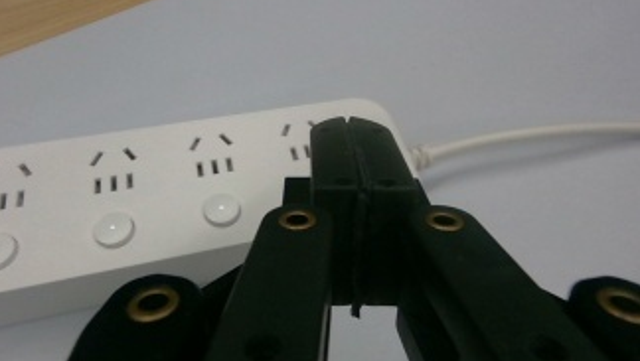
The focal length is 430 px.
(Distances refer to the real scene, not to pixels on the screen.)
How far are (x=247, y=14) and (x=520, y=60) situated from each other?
0.193 metres

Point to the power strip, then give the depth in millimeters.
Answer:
[135, 204], 174 millimeters

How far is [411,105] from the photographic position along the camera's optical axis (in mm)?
264

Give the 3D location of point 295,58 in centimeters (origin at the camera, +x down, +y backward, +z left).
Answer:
(-8.0, -27.9, 1.6)

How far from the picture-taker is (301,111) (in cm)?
21.1

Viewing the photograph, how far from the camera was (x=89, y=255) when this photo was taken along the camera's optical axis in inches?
6.32

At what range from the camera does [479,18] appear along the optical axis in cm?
32.0

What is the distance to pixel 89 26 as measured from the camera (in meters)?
0.277

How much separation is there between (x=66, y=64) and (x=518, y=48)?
0.301 metres

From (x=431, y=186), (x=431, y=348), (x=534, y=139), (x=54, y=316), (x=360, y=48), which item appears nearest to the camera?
(x=431, y=348)

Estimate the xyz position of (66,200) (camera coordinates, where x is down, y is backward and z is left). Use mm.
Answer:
(8, -171, 102)

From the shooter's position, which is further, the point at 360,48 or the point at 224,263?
the point at 360,48

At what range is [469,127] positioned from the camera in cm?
25.8

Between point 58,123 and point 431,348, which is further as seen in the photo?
point 58,123

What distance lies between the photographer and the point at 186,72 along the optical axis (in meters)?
0.264

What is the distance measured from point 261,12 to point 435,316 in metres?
0.277

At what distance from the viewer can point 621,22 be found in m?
0.332

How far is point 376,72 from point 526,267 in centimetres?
14.7

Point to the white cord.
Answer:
(579,131)
